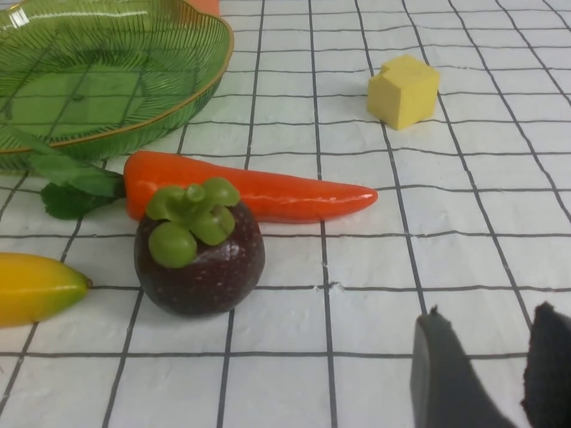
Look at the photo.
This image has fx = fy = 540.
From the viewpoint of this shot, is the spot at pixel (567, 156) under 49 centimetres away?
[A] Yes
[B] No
A
